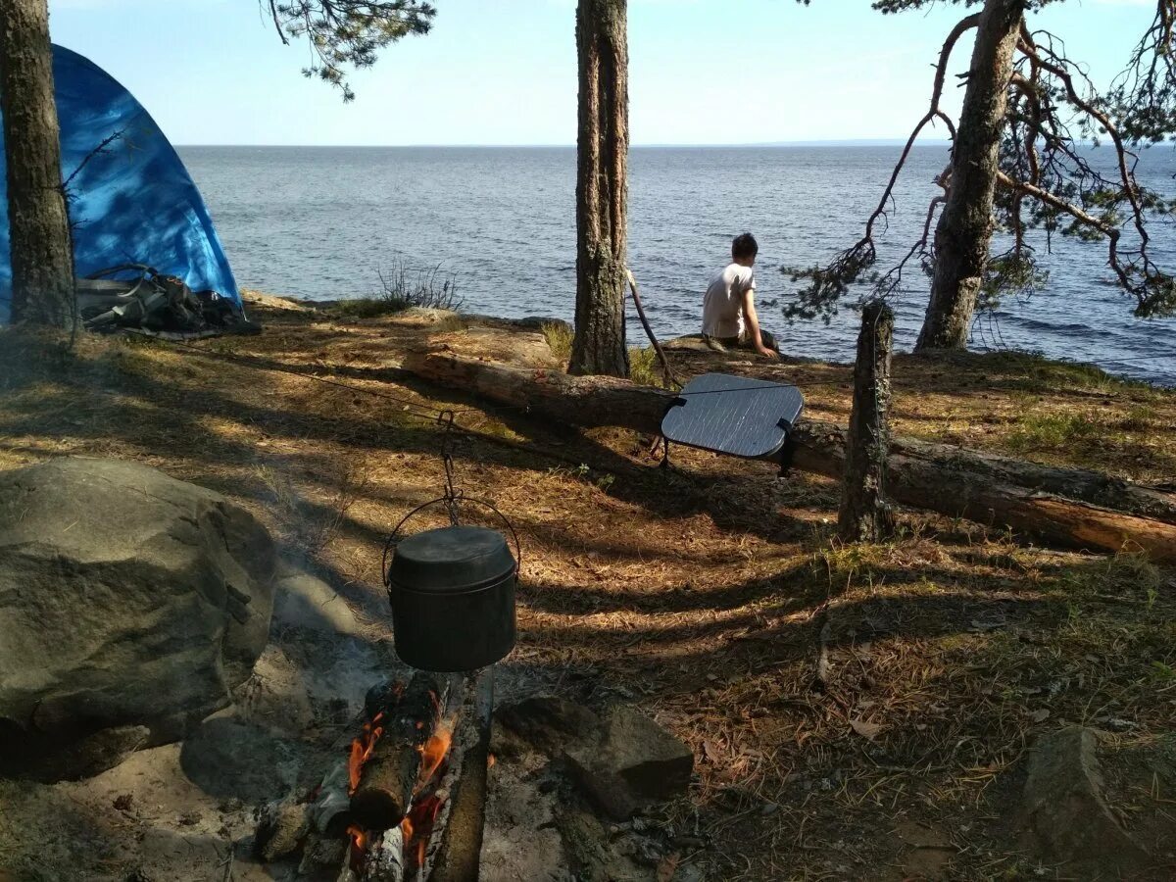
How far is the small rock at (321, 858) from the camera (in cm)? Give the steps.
Edge pixels: (300, 858), (344, 858)
Actual size ≈ 15.7 cm
Size in the image = 344 − 300 = 44 px
Focal length ≈ 890 px
Distance = focal length × actual size ÷ size in the image = 890 × 15.7 ÷ 44 = 317.6 cm
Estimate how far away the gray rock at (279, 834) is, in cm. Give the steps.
Edge pixels: (282, 800), (281, 859)
Actual size ≈ 22.0 cm
Size in the image = √((282 − 281)² + (859 − 800)²) = 59 px
Distance = focal length × actual size ÷ size in the image = 890 × 22.0 ÷ 59 = 331.9 cm
